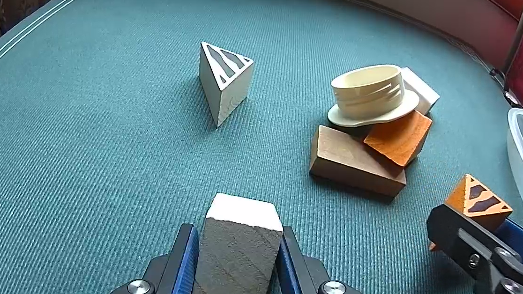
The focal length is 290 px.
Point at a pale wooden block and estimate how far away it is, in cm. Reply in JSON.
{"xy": [242, 230], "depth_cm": 10.4}
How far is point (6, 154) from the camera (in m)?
0.143
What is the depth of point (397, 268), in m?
0.127
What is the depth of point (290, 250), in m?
0.100
